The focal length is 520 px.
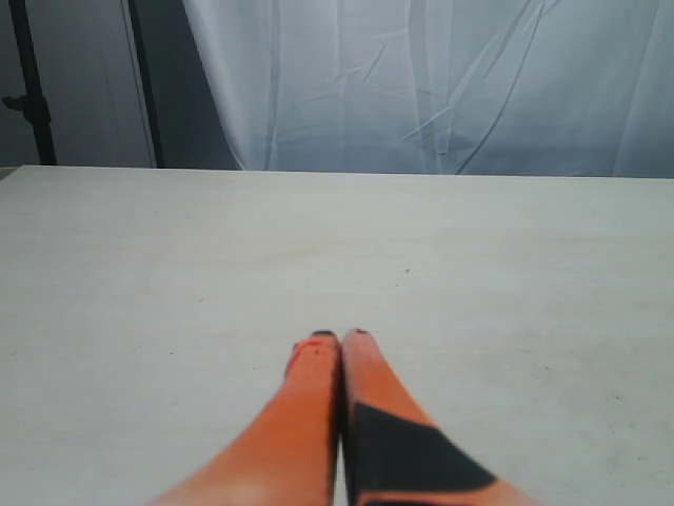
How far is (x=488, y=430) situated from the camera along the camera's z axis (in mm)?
331

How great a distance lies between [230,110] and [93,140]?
20.33 inches

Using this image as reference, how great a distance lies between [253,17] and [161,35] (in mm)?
397

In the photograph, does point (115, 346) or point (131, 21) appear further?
point (131, 21)

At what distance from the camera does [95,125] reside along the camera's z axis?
3.549ft

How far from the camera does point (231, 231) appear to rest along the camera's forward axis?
0.548 metres

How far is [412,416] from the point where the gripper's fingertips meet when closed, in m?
0.040

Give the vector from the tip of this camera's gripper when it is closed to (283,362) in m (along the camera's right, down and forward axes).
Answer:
(-0.039, 0.065, 0.261)

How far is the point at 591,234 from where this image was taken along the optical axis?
55.1 cm

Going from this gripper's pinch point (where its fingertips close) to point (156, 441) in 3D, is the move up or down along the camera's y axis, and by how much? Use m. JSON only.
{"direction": "down", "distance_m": 0.098}

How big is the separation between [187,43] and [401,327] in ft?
2.630

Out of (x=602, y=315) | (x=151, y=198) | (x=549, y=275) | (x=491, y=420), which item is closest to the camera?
(x=491, y=420)

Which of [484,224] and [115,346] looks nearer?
[115,346]

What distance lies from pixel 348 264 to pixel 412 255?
6.6cm

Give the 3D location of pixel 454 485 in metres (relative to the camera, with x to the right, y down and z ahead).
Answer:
(0.014, 0.031, 0.063)

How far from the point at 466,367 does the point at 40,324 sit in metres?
0.332

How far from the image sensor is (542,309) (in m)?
0.439

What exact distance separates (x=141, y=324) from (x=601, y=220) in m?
0.486

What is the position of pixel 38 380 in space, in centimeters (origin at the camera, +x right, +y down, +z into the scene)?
(-20.6, 10.5, 36.4)

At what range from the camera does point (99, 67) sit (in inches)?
40.26

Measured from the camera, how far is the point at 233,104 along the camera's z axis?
0.724 metres

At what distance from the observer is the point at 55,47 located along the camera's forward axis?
999mm

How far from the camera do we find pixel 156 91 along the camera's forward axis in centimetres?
104.9

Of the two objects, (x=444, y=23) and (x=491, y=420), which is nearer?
(x=491, y=420)

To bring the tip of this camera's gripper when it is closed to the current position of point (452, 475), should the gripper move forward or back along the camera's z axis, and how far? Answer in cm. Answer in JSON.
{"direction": "back", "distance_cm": 5.5}

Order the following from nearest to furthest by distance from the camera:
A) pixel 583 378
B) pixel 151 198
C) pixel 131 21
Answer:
pixel 583 378 → pixel 151 198 → pixel 131 21

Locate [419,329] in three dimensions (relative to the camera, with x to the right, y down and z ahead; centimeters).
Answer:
(6.8, 8.0, 41.4)
